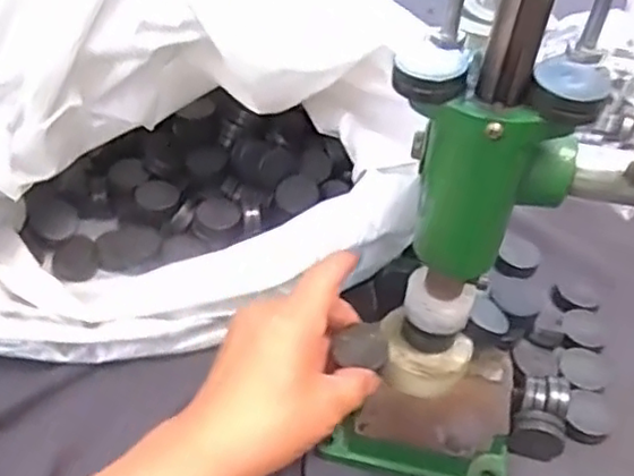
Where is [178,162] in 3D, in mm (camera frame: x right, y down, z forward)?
(-109, -59, 556)

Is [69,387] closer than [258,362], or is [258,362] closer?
[258,362]

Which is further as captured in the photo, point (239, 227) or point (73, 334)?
point (239, 227)

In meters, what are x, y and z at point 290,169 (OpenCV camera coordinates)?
(-0.021, -0.053, 0.554)

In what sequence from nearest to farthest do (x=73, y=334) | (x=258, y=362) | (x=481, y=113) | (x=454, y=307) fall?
(x=481, y=113) → (x=258, y=362) → (x=454, y=307) → (x=73, y=334)

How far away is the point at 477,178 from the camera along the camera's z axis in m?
0.34

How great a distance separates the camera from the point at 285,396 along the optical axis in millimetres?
343

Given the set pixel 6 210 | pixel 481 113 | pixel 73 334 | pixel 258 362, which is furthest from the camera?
pixel 6 210

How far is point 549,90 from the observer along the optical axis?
312 millimetres

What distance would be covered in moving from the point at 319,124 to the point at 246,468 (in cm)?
30.5

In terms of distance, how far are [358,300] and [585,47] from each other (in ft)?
0.76

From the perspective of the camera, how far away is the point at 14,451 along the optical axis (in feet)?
1.41

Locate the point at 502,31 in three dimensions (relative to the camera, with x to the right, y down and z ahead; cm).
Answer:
(7.6, -8.5, 29.9)

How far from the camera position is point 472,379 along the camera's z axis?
17.66 inches

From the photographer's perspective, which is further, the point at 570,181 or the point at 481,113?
the point at 570,181

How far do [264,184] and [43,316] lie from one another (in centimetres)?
18.5

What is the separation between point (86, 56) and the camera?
0.41m

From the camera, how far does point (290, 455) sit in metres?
0.34

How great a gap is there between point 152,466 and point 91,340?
14.9 centimetres

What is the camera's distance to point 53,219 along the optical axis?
0.54 meters

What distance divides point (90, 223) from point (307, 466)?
0.26 meters

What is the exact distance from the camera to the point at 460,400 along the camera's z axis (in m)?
0.44

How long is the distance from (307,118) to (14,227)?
23.9 cm
